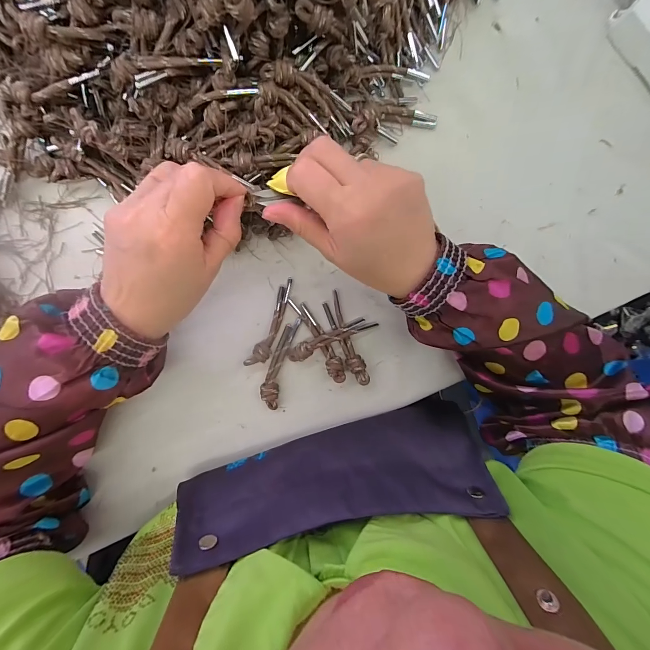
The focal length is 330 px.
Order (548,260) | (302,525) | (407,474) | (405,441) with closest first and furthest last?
(302,525) < (407,474) < (405,441) < (548,260)

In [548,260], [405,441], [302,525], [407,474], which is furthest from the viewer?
[548,260]

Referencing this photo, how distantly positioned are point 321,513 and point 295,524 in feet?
0.06

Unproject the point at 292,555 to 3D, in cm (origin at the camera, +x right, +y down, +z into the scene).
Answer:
(-2.1, 15.4, 22.1)

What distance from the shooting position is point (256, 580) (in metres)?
0.19

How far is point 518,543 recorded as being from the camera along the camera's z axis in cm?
22.0

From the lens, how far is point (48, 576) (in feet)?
0.70

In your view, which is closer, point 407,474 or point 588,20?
point 407,474

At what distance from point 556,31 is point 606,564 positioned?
47.1cm

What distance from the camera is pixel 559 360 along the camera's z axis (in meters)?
0.26

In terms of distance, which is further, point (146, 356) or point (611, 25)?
point (611, 25)

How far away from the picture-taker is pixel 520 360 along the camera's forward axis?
0.26 meters

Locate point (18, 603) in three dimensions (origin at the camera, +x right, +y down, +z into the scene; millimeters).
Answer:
(-182, 166, 196)

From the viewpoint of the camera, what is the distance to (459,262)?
0.763ft

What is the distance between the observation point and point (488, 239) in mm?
327

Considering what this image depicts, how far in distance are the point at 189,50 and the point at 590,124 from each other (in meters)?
0.39

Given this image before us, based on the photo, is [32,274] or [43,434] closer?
[43,434]

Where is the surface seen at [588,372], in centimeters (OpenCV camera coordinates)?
(21.1, 3.8, 26.4)

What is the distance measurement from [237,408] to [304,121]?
0.856 ft

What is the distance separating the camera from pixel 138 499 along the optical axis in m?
0.30

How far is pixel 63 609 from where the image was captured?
0.669ft

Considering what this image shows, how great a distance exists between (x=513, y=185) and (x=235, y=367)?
0.33 m

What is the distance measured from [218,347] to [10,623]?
0.21m
